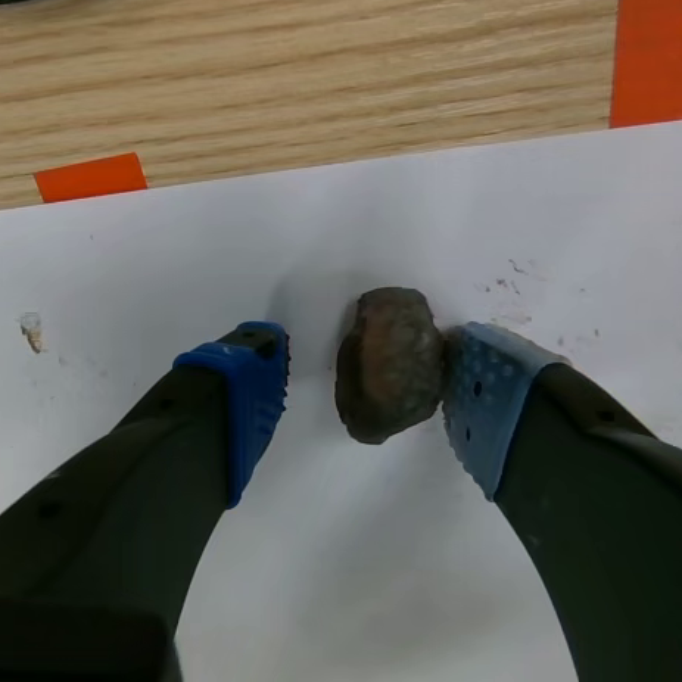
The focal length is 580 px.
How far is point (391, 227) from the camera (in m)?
0.109
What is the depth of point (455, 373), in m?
0.125
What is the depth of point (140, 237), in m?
0.111
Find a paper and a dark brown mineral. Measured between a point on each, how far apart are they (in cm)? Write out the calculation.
Paper: pixel (363, 563), depth ≈ 14.3 cm
Dark brown mineral: pixel (389, 371), depth ≈ 11.9 cm
Difference across the image ≈ 4.9 cm
Depth difference = 14.3 − 11.9 = 2.4 cm
Distance = √(difference across the image² + depth difference²) = √(4.9² + 2.4²) = 5.5 cm
